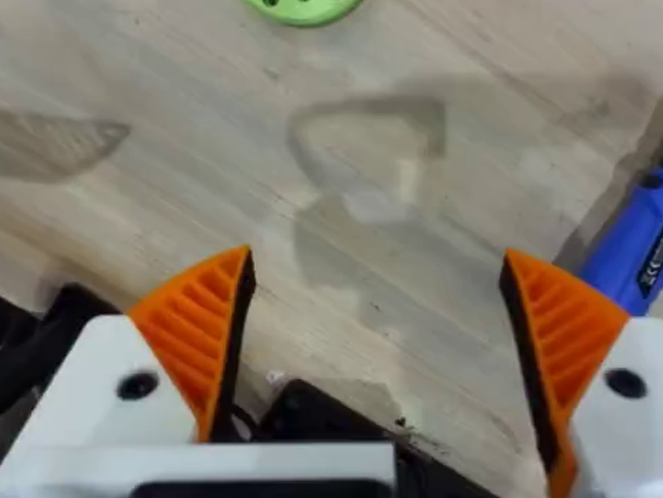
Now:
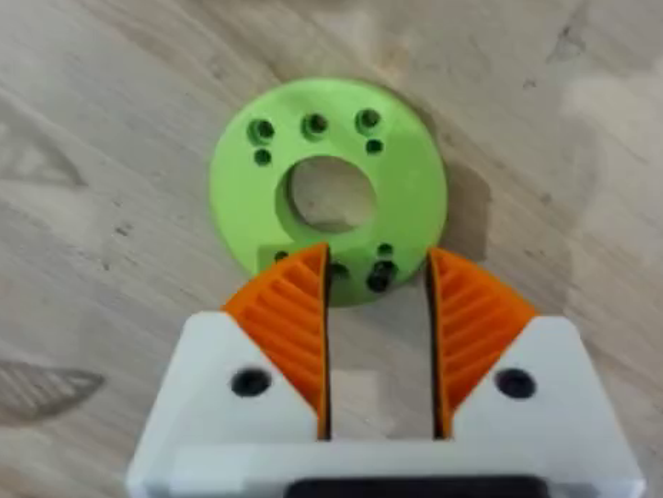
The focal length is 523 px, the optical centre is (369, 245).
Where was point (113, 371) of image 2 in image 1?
[139, 120]
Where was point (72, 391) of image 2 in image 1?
[104, 142]
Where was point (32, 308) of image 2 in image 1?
[79, 64]
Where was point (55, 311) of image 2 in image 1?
[96, 65]
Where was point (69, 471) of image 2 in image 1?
[96, 226]
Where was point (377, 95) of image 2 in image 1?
out of view
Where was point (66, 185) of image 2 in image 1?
out of view
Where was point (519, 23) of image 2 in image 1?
out of view
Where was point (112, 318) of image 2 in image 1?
[140, 68]
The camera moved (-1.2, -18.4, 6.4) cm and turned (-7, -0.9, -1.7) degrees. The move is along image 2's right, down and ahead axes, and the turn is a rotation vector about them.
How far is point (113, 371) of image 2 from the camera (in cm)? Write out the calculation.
Same point in image 1: (139, 120)
Lens distortion: small
With the camera's turn undone = (139, 120) rotated by (7, 0.9, 1.7) degrees = (145, 44)
Disparity in y = 44 − 371 = -327 px
Pixels from centre = 44 − 245 = -201 px
Depth = (focal length × move down − pixels from centre × move ahead) ÷ disparity = (523 × (-18.4) − (-201) × 6.4) ÷ (-327) = (-9623.2 − (-1286.4)) ÷ (-327) = -8336.8 ÷ (-327) = 25.5 cm
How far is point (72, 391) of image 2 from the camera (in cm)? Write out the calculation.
Same point in image 1: (104, 142)
Lens distortion: small
With the camera's turn undone = (104, 142) rotated by (7, 0.9, 1.7) degrees = (110, 67)
Disparity in y = 67 − 391 = -324 px
Pixels from centre = 67 − 245 = -178 px
Depth = (focal length × move down − pixels from centre × move ahead) ÷ disparity = (523 × (-18.4) − (-178) × 6.4) ÷ (-324) = (-9623.2 − (-1139.2)) ÷ (-324) = -8484 ÷ (-324) = 26.2 cm
